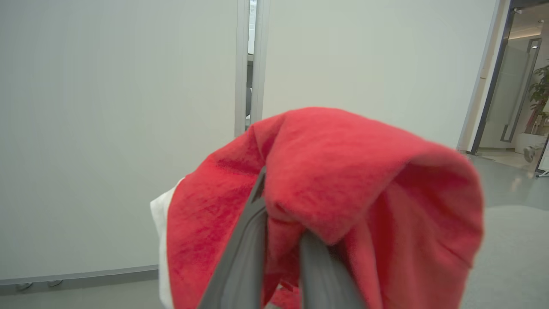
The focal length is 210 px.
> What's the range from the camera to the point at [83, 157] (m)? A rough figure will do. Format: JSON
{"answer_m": 0.52}
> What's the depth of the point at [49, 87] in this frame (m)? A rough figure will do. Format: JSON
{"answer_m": 0.46}
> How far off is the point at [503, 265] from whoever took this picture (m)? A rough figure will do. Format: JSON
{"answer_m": 0.35}
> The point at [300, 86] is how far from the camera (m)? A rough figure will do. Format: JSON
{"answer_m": 0.63}
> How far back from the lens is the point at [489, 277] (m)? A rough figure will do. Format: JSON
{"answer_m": 0.32}
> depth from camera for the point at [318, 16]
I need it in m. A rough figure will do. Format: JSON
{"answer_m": 0.58}
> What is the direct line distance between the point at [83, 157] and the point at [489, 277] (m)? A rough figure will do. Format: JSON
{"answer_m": 0.89}
